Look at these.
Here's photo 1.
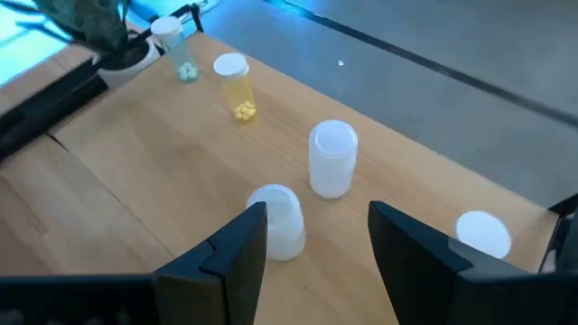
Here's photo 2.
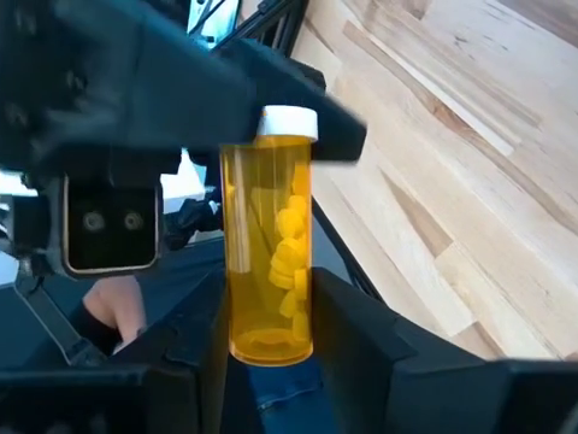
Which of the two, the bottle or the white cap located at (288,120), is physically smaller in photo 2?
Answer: The white cap.
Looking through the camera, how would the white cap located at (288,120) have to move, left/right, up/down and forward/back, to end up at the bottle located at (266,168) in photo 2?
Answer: 0.2 inches left, 0.4 inches down and 0.1 inches forward.
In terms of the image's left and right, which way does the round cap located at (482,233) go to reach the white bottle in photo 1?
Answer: Left.
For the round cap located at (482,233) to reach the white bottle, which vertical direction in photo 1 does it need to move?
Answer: Up.
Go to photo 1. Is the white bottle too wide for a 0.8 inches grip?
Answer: Yes.
